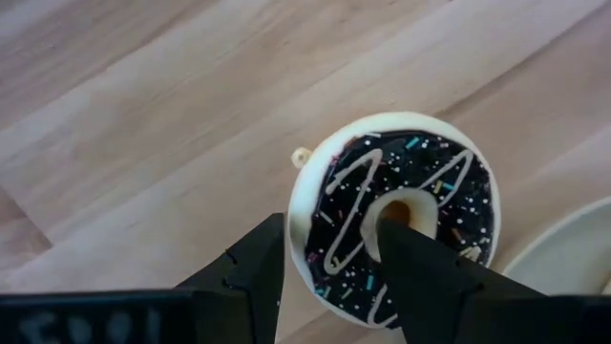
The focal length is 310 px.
The lateral move that lines the hand up with the dark brown donut at column 410, row 192 is 0.024 m right.
In this camera frame, the fingers aim at the dark brown donut at column 410, row 192 once they move up.
